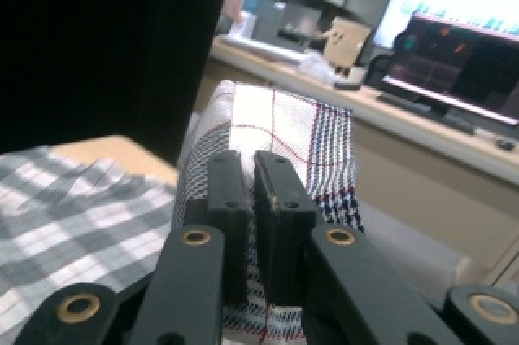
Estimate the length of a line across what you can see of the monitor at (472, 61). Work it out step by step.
Real span ≈ 35.5 cm
Edge pixels: (462, 108), (480, 28)
Span in the image = √((480 − 462)² + (108 − 28)²) = 82 px
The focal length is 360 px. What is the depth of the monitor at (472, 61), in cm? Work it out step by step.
Distance from the camera = focal length × real span ÷ span in the image = 360 × 35.5 ÷ 82 = 155.9 cm
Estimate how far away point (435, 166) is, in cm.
141.3
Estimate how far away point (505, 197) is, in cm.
130.1
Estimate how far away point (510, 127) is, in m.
1.58
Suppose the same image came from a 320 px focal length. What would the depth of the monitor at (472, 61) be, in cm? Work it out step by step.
Distance from the camera = focal length × real span ÷ span in the image = 320 × 35.5 ÷ 82 = 138.5 cm
